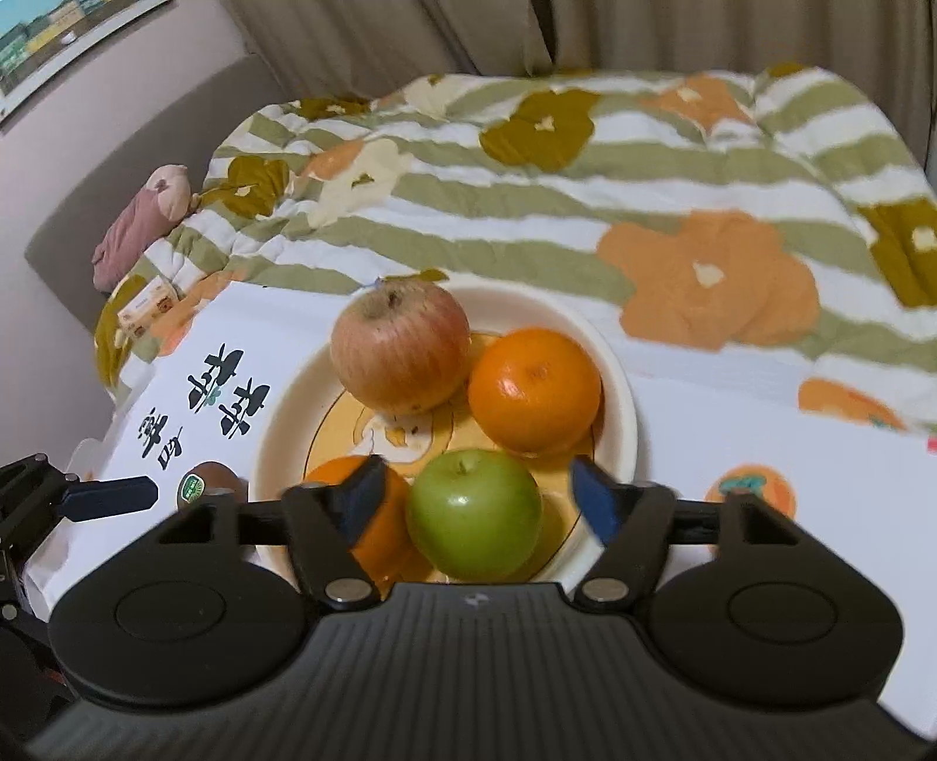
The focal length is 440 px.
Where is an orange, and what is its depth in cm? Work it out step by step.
Position in the image: (534, 384)
Opposite edges: (468, 391), (601, 391)
Span in pixels = 601 − 468 = 133 px
Real span ≈ 5.9 cm
Distance = focal length × real span / span in pixels = 440 × 5.9 / 133 = 19.5 cm
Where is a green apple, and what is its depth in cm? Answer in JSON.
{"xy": [473, 506], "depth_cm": 13.6}
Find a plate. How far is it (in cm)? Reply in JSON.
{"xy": [317, 424], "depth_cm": 25.3}
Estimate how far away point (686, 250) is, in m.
0.48
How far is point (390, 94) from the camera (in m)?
1.23
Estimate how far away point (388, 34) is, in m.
1.05
